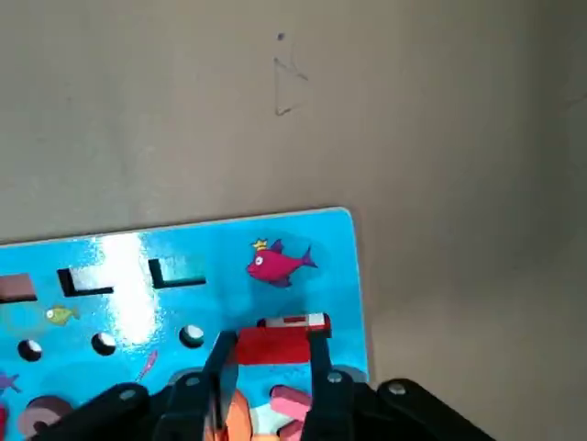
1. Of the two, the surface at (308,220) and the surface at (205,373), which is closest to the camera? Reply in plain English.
Depth-wise, of the surface at (308,220) and the surface at (205,373), the nearer is the surface at (205,373).
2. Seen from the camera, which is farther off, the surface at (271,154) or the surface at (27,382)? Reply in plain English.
Comparing how far the surface at (271,154) and the surface at (27,382) are from the camera, the farther is the surface at (27,382).
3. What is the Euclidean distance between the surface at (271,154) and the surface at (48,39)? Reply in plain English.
The vector from the surface at (271,154) to the surface at (48,39) has a length of 103 mm.
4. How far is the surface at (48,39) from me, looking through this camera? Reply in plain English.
Looking through the camera, the surface at (48,39) is about 145 mm away.
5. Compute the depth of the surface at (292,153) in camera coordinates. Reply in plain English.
The image puts the surface at (292,153) at a depth of 149 mm.
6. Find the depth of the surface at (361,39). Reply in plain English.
The distance between the lens and the surface at (361,39) is 138 mm.
